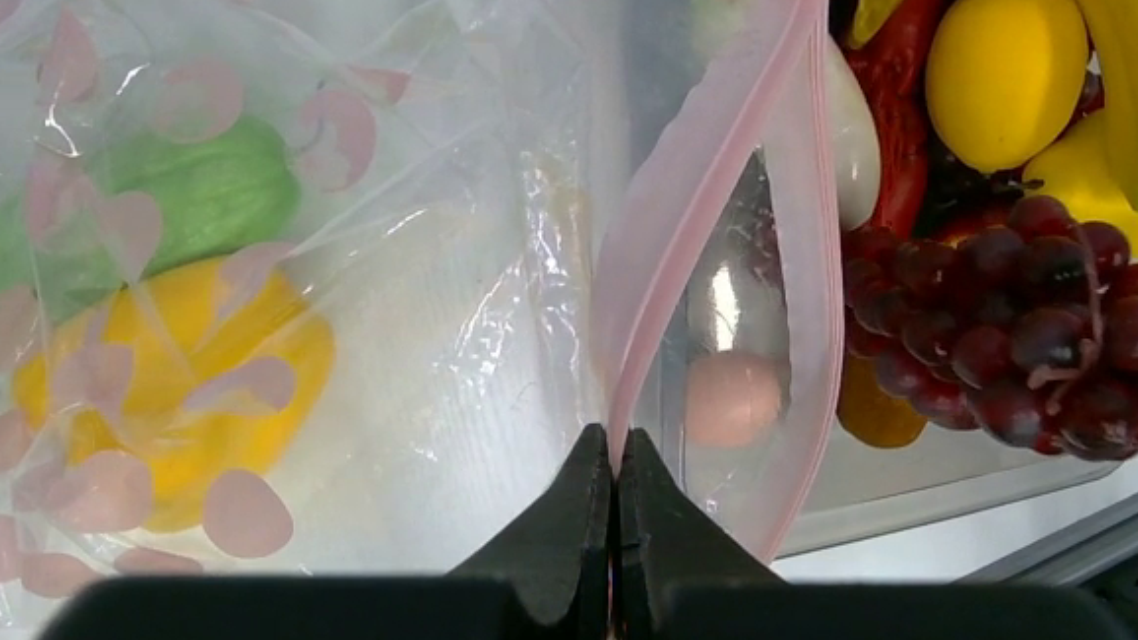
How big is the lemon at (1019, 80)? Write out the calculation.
Actual size ≈ 7.4 cm
Edge pixels: (948, 10), (1064, 125)
Size in pixels = √((1064 - 948)² + (125 - 10)²) = 163 px
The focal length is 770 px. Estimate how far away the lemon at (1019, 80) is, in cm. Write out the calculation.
Depth = focal length · actual size / size in pixels = 770 · 7.4 / 163 = 35.0 cm
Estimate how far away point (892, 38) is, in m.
0.36
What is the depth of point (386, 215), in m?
0.32
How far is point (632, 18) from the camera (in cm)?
31.7
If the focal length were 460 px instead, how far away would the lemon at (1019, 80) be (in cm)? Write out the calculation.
Depth = focal length · actual size / size in pixels = 460 · 7.4 / 163 = 20.9 cm
